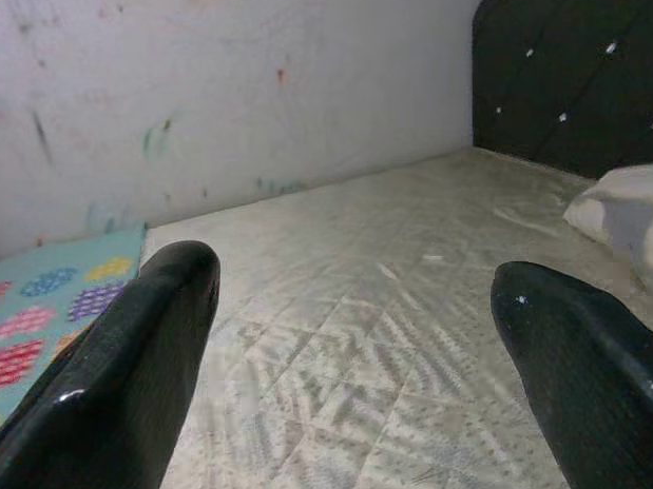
deeper object, the spot at column 239, row 313 vs the spot at column 34, row 55 - The spot at column 34, row 55.
line length the spot at column 459, row 263 to the spot at column 65, row 31 - 116.3cm.
the spot at column 65, row 31 depth from viewpoint - 113.5cm.
proximity winner the spot at column 399, row 445 vs the spot at column 25, row 329 - The spot at column 399, row 445.
depth to the spot at column 249, row 345 - 75.2cm.
